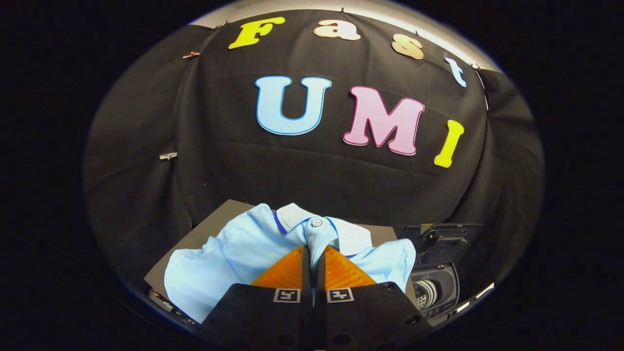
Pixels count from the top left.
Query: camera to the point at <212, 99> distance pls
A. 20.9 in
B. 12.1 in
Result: A. 20.9 in
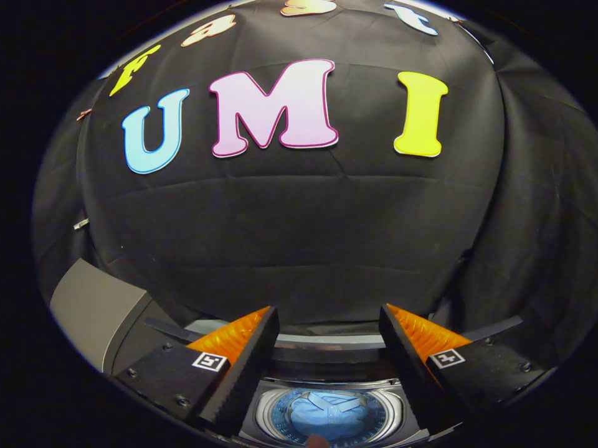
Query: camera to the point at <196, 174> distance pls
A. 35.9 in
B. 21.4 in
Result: B. 21.4 in
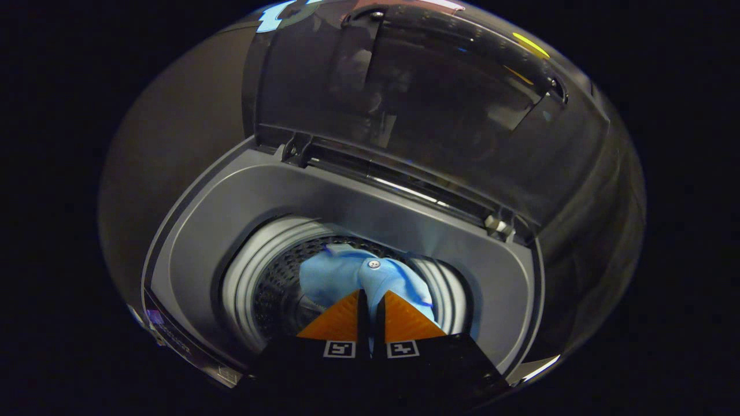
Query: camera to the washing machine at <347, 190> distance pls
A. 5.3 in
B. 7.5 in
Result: B. 7.5 in
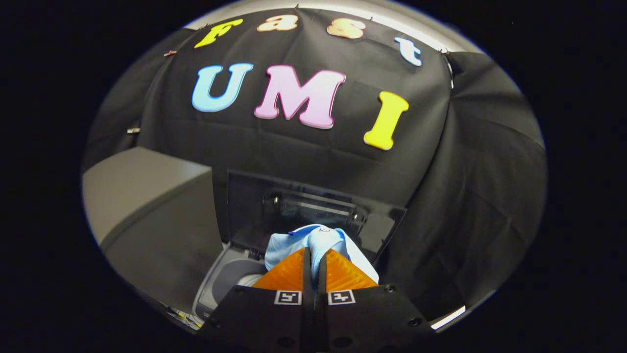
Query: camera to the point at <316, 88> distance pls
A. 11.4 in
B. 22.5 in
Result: B. 22.5 in
